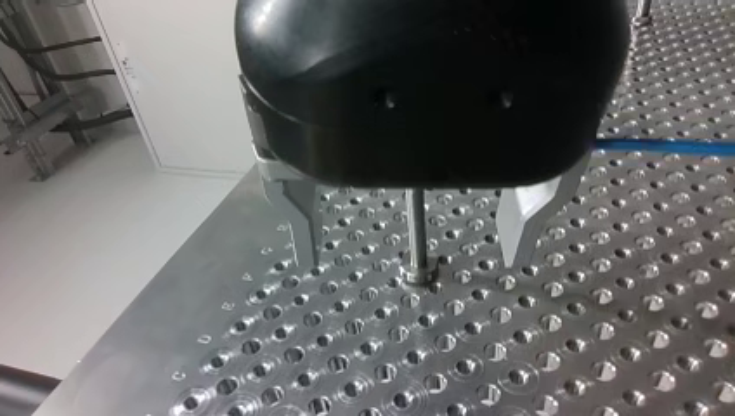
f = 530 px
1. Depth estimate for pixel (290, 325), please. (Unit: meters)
0.24
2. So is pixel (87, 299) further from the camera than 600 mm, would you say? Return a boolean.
true
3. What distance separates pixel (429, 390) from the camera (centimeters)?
20
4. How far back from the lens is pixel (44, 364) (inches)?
46
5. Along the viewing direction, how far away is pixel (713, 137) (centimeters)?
32
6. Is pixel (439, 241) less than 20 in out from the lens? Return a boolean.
true
